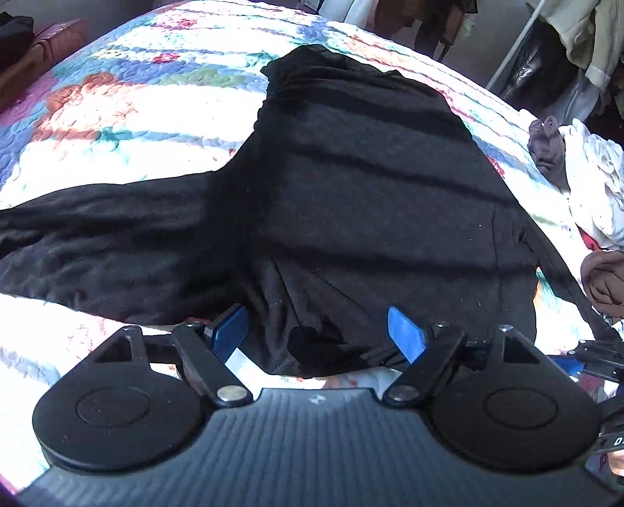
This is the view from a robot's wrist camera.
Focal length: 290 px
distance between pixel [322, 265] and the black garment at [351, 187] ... 0.097 meters.
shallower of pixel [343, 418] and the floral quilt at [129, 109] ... Pixel [343, 418].
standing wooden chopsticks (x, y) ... Not in the image.
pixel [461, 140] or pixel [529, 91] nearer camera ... Pixel [461, 140].
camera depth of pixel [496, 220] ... 0.335 meters.
